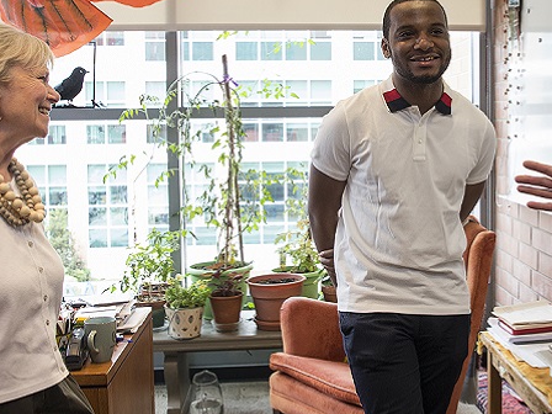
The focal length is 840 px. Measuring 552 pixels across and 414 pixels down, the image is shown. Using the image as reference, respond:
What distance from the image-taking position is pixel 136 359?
2736 millimetres

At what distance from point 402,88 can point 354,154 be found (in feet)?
0.76

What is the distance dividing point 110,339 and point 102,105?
2416 mm

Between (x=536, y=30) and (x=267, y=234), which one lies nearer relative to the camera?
(x=536, y=30)

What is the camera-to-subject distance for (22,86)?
1776 millimetres

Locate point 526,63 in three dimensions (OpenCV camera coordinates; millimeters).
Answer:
(1113, -639, 3619)

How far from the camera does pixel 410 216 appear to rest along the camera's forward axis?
2257mm

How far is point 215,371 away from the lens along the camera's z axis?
4605 mm

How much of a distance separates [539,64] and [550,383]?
1.59m

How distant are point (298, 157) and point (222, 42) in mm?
740

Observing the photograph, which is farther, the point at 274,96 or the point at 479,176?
the point at 274,96

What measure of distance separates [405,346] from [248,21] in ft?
8.06

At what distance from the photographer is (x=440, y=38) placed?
2330 mm

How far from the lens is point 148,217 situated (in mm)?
4685

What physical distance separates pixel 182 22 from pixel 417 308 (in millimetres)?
2510

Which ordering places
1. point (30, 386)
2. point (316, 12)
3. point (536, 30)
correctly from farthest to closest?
1. point (316, 12)
2. point (536, 30)
3. point (30, 386)

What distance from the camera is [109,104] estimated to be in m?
4.63

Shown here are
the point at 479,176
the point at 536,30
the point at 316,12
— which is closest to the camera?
the point at 479,176

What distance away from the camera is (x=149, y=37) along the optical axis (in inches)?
179

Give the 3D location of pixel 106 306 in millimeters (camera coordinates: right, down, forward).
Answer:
(-561, 331, 2926)

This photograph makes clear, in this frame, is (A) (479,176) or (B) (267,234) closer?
(A) (479,176)

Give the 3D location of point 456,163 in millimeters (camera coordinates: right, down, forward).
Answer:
(508, -123, 2327)

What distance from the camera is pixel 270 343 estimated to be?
3958 mm
